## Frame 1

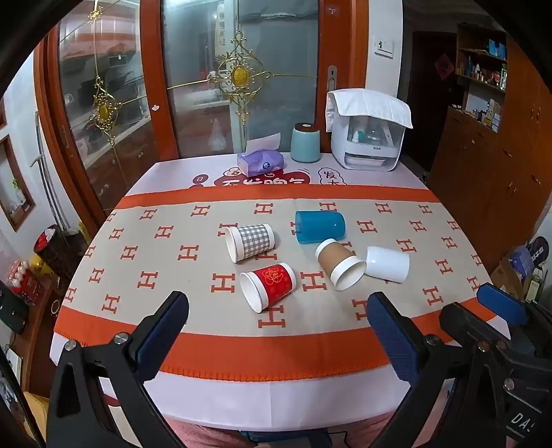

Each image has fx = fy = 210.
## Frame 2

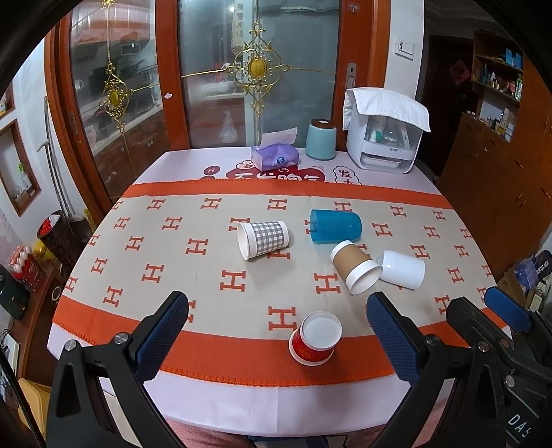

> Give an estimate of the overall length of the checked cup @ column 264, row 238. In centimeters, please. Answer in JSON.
{"value_cm": 10.2}
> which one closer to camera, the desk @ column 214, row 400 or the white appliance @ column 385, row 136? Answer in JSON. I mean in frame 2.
{"value": "desk"}
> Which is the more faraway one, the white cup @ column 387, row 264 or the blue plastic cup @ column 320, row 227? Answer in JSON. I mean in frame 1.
{"value": "blue plastic cup"}
